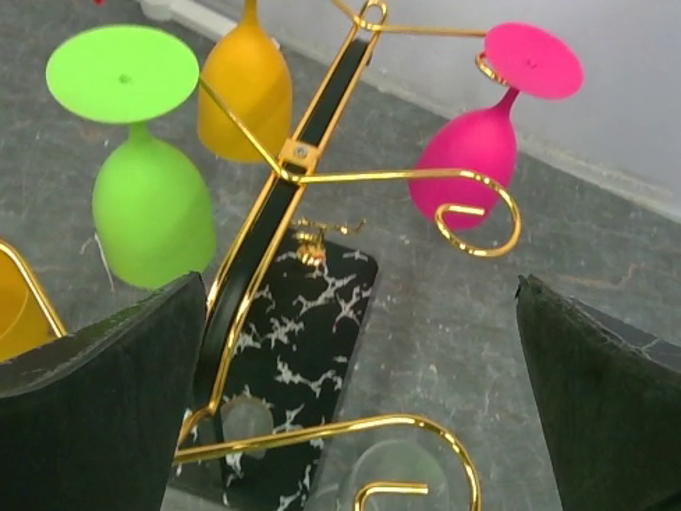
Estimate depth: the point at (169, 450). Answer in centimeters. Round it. 13cm
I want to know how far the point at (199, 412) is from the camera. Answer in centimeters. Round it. 25cm
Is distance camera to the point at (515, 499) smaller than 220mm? No
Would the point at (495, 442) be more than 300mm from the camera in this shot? Yes
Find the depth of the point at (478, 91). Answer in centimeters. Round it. 67cm
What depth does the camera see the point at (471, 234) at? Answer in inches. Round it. 25in
